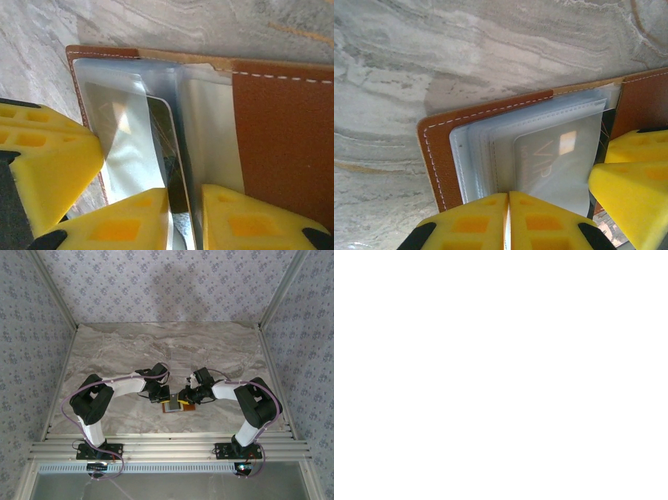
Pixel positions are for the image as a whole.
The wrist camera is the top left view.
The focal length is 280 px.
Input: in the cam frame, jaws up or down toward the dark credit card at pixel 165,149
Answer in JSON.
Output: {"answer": "up"}
